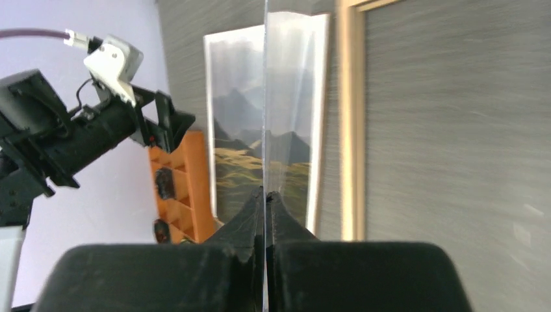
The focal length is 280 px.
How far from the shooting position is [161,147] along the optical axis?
0.420m

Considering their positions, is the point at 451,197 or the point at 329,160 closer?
the point at 451,197

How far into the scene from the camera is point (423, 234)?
303 mm

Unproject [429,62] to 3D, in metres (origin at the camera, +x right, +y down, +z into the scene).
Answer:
(0.151, -0.094, 0.267)

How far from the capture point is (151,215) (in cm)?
83.4

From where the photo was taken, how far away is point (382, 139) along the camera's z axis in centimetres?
31.8

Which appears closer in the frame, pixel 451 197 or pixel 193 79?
pixel 451 197

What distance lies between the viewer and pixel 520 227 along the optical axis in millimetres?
239

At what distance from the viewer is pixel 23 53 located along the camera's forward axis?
60.2 centimetres

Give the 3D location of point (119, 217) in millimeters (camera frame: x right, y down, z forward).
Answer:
(-423, 160, 773)

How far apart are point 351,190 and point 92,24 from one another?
726mm

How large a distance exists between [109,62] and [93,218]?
563 mm

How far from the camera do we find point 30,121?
288 millimetres

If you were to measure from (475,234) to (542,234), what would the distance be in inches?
1.85

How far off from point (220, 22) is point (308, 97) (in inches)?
9.69

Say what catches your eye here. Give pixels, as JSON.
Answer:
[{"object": "clear pane", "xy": [279, 78]}]

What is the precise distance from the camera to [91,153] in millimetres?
343

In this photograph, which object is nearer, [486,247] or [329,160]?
[486,247]
